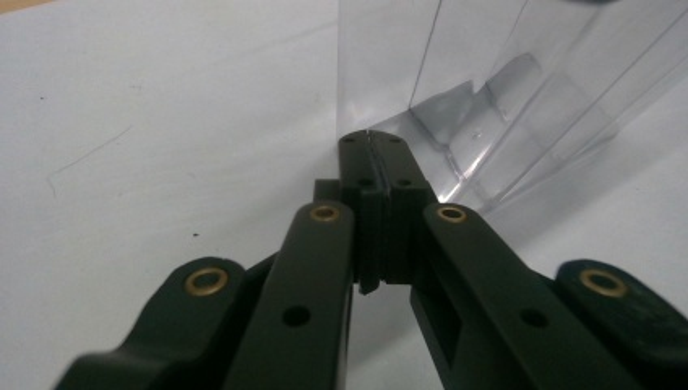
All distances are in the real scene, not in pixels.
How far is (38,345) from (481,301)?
136 mm

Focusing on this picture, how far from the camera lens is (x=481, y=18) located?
0.651 ft

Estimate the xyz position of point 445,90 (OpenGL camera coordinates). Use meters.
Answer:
(0.050, 0.052, -0.175)

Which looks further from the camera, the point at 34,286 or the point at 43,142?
the point at 43,142

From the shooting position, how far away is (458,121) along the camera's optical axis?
166 mm

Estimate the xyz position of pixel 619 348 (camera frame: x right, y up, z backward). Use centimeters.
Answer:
(4.2, -2.3, -5.3)

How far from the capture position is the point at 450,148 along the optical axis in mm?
158

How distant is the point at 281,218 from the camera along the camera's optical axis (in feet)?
0.450

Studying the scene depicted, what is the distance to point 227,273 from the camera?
6.6 cm

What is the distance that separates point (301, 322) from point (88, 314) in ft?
0.331

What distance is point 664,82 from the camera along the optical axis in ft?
0.595

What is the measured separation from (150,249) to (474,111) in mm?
153

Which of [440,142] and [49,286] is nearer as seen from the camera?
[49,286]

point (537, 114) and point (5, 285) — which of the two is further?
point (537, 114)

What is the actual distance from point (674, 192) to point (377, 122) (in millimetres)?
131

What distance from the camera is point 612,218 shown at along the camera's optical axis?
0.143m

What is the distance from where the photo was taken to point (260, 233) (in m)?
0.134

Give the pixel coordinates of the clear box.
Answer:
(489,98)
